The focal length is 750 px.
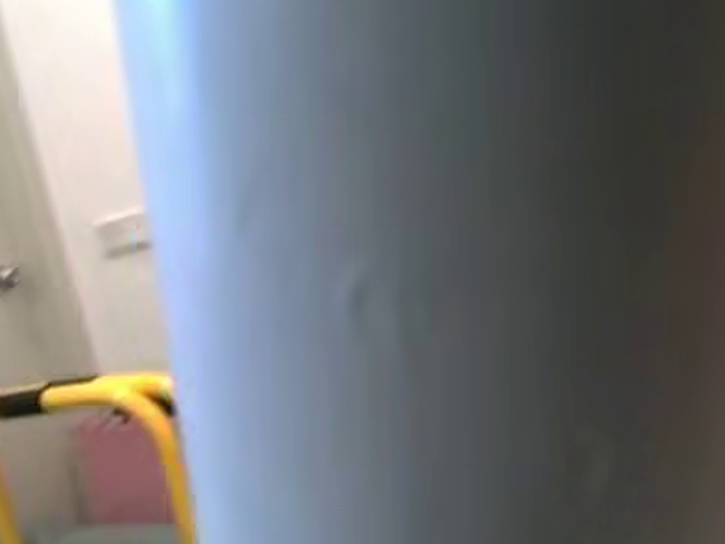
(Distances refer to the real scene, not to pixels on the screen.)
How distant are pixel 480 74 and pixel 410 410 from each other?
0.019 metres

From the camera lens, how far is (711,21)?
3.9 centimetres

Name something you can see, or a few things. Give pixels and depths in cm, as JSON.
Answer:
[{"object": "pale grey handle", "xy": [497, 318], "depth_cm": 4.1}]

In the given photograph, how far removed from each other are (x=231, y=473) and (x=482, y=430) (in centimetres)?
1.7

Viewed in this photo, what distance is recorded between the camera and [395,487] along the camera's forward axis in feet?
0.144

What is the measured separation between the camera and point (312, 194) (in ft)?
0.135

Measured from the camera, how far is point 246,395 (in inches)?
1.83

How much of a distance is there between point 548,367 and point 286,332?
0.59 inches

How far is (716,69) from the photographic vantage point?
40 millimetres

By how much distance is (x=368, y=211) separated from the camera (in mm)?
40

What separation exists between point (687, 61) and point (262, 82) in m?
0.022

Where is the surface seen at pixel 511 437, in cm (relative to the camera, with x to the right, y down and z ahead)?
(0.8, 0.9, 4.3)

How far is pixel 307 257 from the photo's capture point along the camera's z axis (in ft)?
0.138

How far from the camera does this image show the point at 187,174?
47mm

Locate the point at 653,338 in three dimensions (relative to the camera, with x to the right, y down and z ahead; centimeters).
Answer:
(1.6, 0.4, 4.2)
